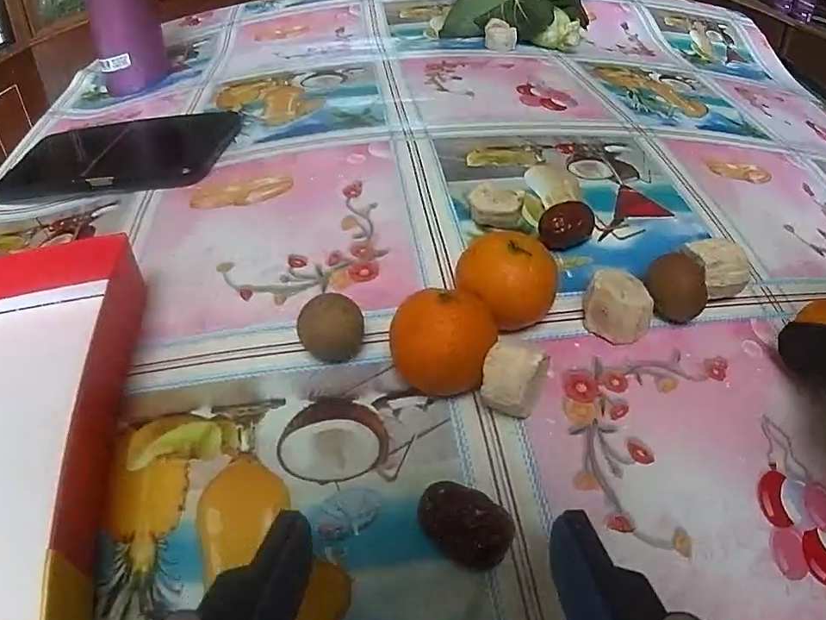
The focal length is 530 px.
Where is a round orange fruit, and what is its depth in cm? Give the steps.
Position in the image: (506, 266)
Opposite edges: (474, 240), (547, 311)
Size in pixels = sqrt((547 - 474)^2 + (311 - 240)^2) = 102 px
Physical size: about 3.4 cm
Depth = focal length * physical size / size in pixels = 530 * 3.4 / 102 = 17.7 cm
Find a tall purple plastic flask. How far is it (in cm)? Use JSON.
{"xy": [142, 37], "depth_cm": 33.0}
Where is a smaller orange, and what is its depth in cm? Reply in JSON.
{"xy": [822, 310], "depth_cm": 16.5}
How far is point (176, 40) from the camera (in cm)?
42.3
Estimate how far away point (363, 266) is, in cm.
20.8
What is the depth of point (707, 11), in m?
0.460
